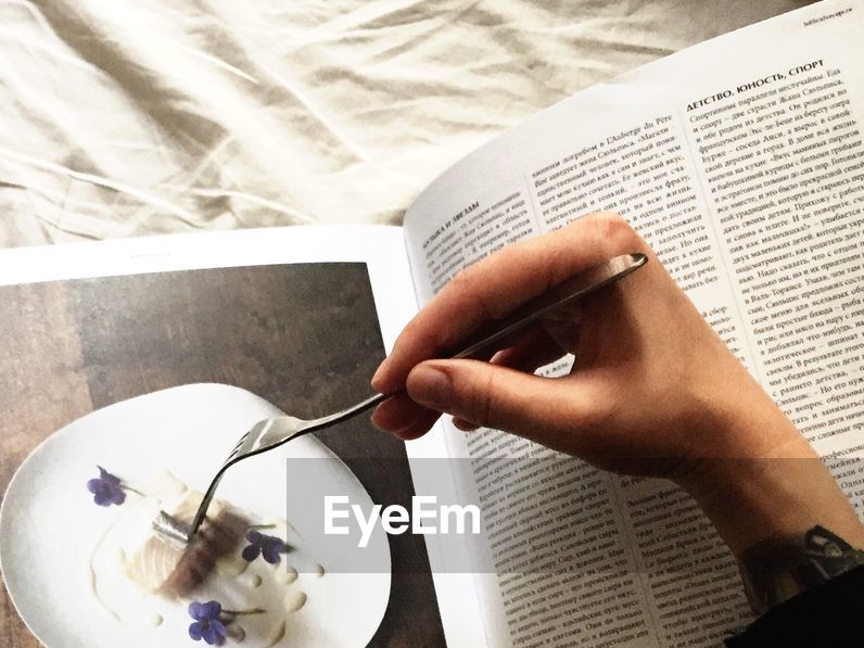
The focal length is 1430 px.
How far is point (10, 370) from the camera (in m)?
0.547
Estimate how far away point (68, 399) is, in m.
0.549
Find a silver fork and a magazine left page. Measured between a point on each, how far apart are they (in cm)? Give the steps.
Silver fork: pixel (481, 341), depth ~ 50.7 cm
Magazine left page: pixel (149, 644), depth ~ 53.8 cm
Gap in the image plane ~ 16.7 cm
Depth gap = 53.8 - 50.7 = 3.1 cm
Distance = sqrt(gap in the image plane**2 + depth gap**2) = sqrt(16.7**2 + 3.1**2) = 17.0 cm
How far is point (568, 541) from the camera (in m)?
0.538
